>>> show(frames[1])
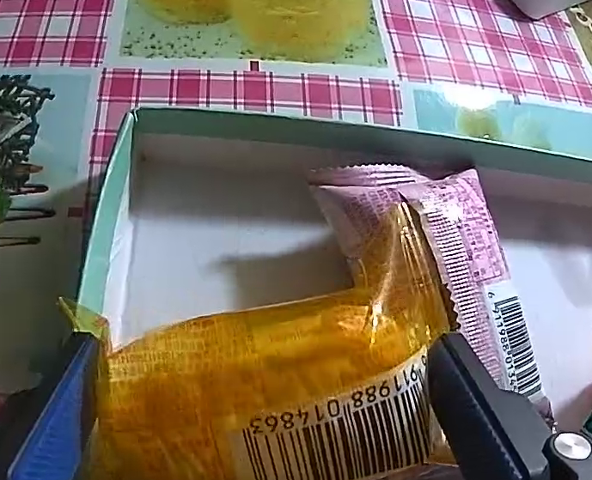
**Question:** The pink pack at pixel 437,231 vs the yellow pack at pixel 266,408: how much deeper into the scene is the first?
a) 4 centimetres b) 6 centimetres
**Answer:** a

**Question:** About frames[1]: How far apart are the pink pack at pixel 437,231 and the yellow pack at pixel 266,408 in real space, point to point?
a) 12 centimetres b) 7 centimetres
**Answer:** b

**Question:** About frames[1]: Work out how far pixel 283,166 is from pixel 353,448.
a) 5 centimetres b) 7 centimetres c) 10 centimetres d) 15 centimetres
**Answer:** c

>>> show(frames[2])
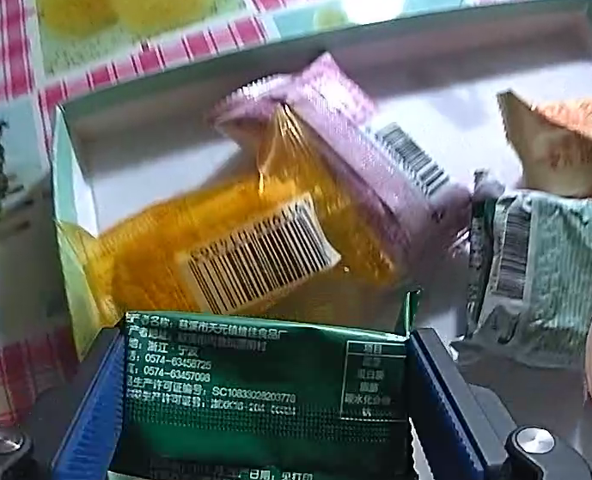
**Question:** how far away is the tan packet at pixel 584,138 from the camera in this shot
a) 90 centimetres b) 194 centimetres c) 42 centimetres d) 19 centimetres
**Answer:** d

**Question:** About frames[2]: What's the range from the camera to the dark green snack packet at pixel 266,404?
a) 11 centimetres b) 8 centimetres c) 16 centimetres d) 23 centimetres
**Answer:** a

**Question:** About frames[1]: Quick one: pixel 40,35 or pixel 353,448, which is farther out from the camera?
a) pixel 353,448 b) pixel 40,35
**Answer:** b

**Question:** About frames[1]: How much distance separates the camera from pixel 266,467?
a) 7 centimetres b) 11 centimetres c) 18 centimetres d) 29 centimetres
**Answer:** b

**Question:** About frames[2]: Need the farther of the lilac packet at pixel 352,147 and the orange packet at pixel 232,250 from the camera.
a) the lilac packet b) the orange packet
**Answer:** a

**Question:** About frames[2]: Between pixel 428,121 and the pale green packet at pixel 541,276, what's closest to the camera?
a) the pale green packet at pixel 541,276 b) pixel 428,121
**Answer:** a

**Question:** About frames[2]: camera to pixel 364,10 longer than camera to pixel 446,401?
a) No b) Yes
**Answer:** b

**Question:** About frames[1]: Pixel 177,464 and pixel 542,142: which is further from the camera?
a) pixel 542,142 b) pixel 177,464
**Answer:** a

